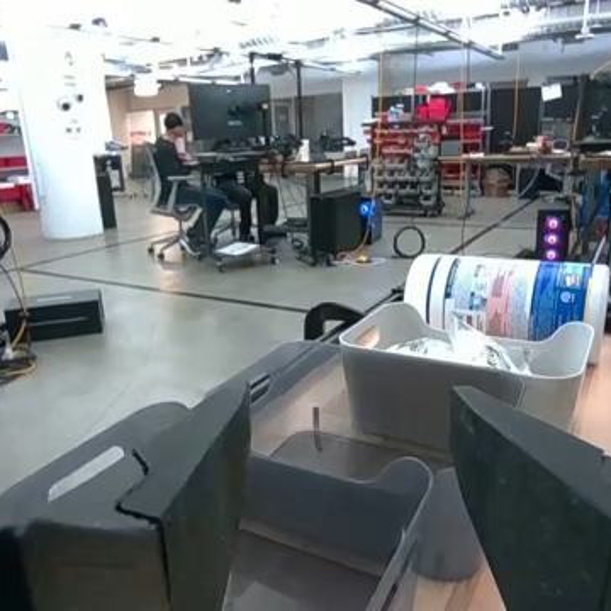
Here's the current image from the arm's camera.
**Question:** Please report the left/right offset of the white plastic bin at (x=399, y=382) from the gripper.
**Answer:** right 0.056 meters

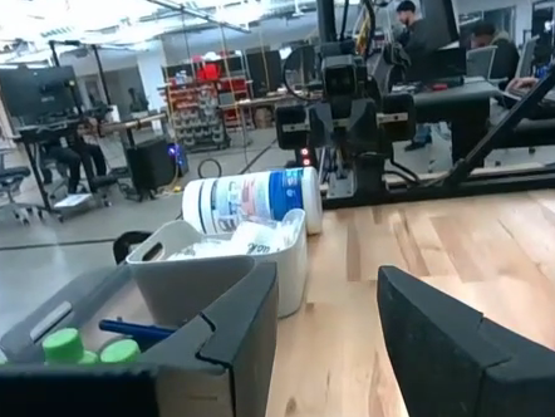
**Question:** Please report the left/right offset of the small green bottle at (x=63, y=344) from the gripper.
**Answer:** left 0.156 meters

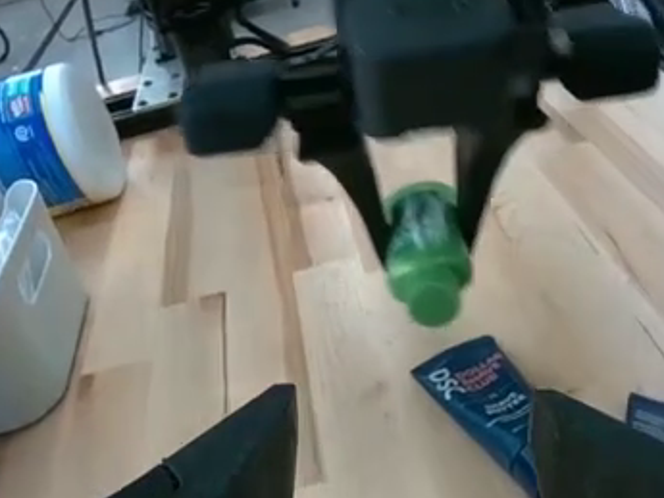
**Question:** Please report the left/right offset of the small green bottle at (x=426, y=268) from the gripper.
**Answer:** right 0.018 meters

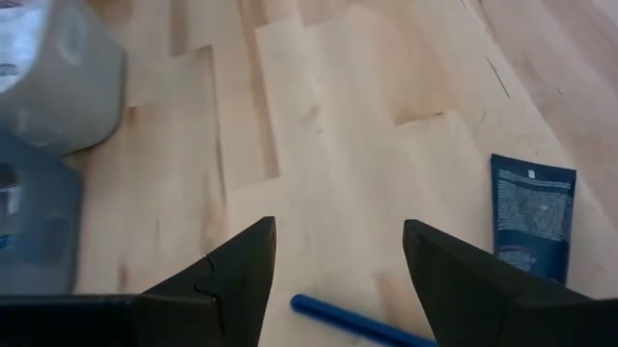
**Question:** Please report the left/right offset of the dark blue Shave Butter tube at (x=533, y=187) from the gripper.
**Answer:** right 0.112 meters

